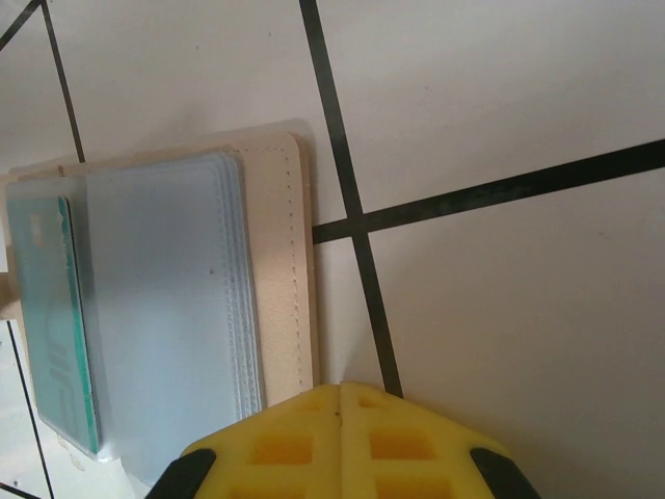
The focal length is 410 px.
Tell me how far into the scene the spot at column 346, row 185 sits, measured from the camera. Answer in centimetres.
8.5

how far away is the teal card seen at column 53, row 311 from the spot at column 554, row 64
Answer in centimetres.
16.3

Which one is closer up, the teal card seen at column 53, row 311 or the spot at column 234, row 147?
spot at column 234, row 147

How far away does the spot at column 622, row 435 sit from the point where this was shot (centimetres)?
6.5

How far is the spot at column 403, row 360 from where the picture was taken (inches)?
3.3

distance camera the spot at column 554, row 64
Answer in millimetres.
62

